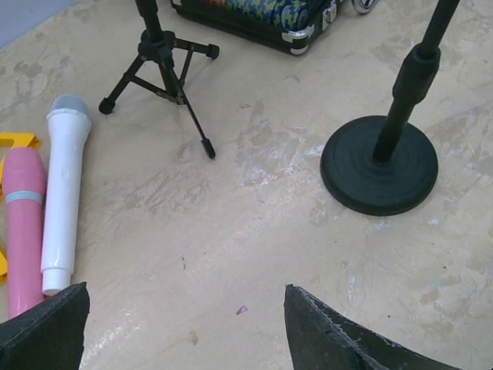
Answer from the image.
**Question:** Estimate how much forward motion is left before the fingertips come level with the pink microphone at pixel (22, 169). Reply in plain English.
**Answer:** Looking down the gripper's axis, the fingertips are behind the pink microphone at pixel (22, 169) by 24.9 centimetres.

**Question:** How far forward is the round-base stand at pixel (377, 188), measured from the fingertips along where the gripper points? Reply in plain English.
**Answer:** Looking down the gripper's axis, the fingertips are behind the round-base stand by 20.0 centimetres.

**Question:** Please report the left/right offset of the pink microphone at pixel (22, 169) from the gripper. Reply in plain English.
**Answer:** In the left-right direction, the pink microphone at pixel (22, 169) is displaced from the claw by 19.0 centimetres left.

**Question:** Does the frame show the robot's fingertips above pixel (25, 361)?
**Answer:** Yes.

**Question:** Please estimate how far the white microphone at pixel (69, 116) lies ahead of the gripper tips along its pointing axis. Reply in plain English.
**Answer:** The fingertips would come level with the white microphone at pixel (69, 116) after a forward move of 30.8 centimetres.

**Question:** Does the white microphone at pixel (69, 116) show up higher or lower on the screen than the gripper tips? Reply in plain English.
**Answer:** In the 2D image, the white microphone at pixel (69, 116) appears higher than the gripper tips.

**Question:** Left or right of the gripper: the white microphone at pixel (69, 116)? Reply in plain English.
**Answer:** Relative to the gripper, the white microphone at pixel (69, 116) is on the left.

